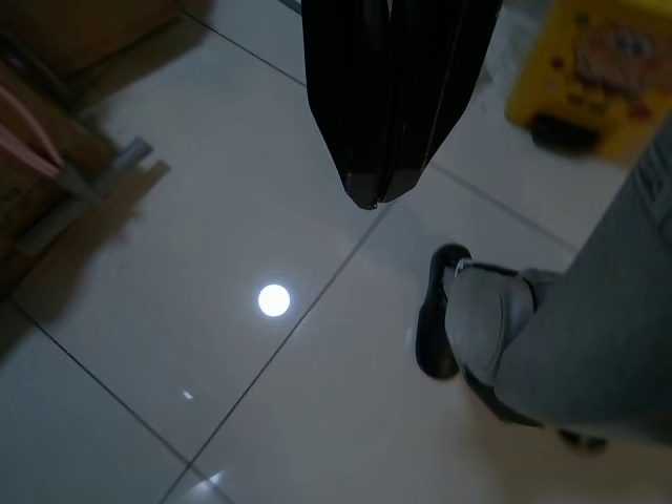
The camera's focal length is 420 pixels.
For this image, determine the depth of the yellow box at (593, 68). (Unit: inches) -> 22.0 inches
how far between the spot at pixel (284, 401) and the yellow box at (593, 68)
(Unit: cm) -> 63.4 centimetres
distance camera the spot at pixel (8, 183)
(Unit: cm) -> 50.0 centimetres
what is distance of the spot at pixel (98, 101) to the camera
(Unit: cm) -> 74.9 centimetres
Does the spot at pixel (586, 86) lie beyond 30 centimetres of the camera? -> Yep
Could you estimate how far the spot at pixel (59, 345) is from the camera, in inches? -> 24.3 inches
